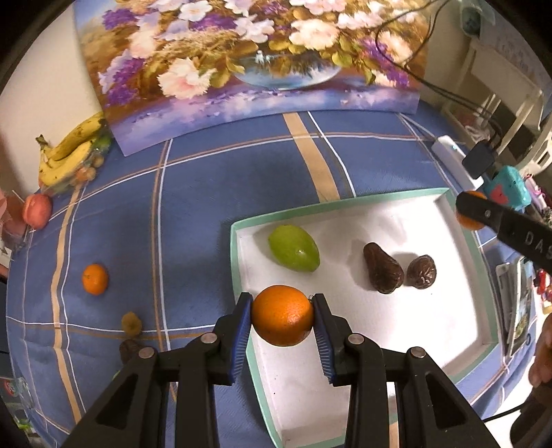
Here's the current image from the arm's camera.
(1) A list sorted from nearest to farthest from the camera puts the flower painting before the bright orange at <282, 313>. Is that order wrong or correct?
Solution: wrong
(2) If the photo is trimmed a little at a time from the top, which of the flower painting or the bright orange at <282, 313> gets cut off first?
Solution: the flower painting
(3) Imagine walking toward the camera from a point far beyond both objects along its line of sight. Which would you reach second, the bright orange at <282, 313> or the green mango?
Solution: the bright orange
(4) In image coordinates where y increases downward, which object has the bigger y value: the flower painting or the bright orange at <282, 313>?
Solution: the bright orange
